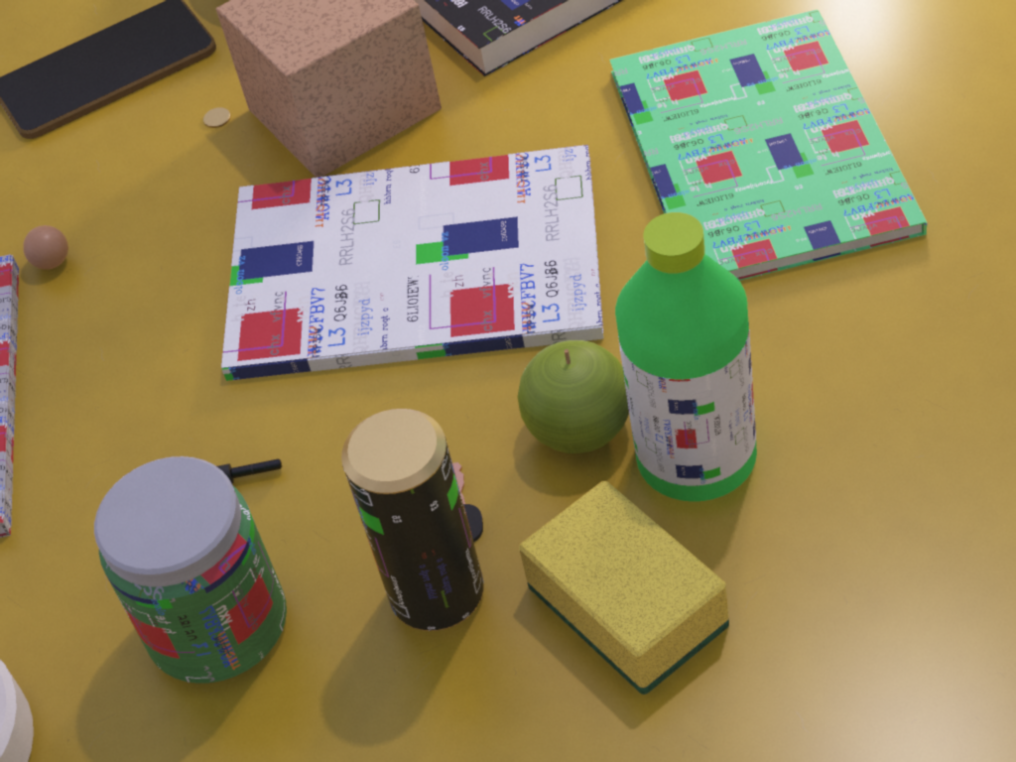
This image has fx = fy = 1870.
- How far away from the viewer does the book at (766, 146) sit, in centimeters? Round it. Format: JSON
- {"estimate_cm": 120}
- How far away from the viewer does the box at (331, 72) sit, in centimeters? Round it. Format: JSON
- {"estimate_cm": 121}
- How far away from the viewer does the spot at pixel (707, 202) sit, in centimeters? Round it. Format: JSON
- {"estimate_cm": 118}
